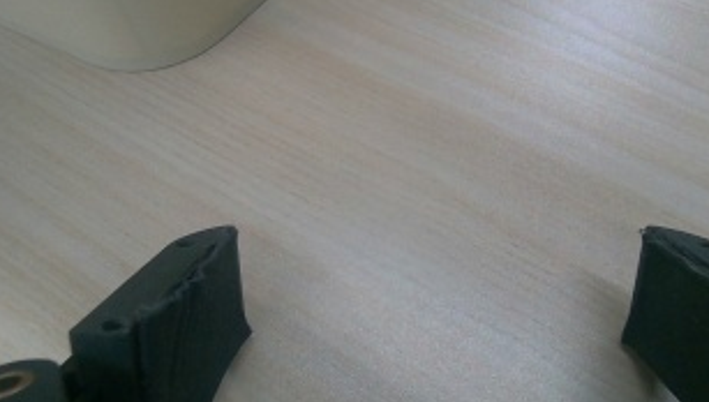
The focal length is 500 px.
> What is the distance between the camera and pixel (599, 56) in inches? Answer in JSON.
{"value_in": 5.6}
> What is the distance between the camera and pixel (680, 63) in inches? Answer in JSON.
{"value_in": 5.5}
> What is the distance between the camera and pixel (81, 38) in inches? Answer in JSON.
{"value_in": 5.5}
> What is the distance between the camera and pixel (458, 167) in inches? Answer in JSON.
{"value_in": 5.0}
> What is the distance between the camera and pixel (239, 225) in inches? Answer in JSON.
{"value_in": 4.8}
